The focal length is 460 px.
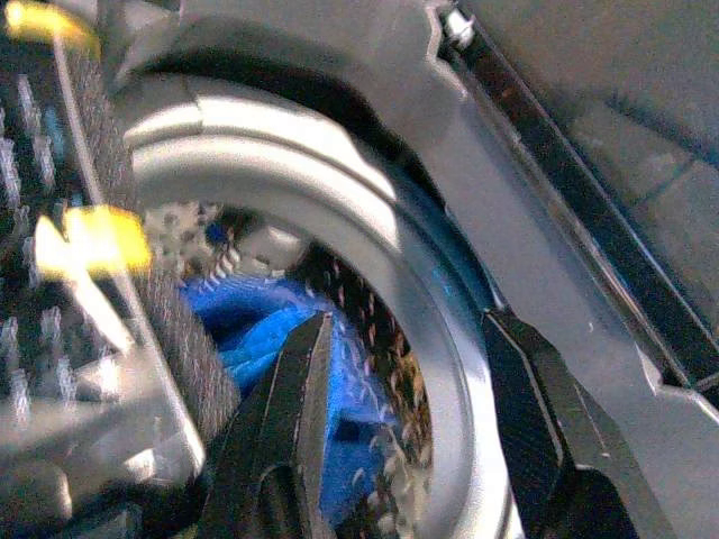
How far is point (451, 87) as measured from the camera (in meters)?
0.342

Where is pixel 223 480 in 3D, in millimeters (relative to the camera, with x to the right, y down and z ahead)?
(-20, 32, 66)

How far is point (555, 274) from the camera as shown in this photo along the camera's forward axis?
30.3cm

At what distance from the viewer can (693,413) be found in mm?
243

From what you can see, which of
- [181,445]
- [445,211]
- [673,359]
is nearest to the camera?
[181,445]

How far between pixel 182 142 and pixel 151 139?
0.90 inches

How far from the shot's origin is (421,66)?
0.346 m

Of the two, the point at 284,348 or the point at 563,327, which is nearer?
the point at 284,348

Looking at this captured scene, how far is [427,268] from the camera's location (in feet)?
1.387

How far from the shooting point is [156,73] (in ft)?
1.014

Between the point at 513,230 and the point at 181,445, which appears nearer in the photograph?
the point at 181,445

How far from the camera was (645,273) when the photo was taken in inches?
11.03

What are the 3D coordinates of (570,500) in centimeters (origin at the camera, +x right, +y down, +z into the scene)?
(3.2, 3.6, 6.8)

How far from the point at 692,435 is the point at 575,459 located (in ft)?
0.788

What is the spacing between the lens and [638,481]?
0.064 metres

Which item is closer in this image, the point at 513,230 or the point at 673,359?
the point at 673,359

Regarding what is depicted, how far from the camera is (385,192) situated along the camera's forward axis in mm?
407

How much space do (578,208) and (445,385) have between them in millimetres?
203

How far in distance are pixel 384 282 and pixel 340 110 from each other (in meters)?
0.162

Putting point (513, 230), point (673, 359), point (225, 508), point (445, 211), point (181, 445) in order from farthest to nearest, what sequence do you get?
point (445, 211), point (513, 230), point (673, 359), point (181, 445), point (225, 508)

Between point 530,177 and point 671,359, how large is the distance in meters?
0.142

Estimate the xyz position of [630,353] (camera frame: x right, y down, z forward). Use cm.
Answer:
(16.1, 5.3, 26.8)

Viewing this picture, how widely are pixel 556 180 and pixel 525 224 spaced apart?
0.117 ft
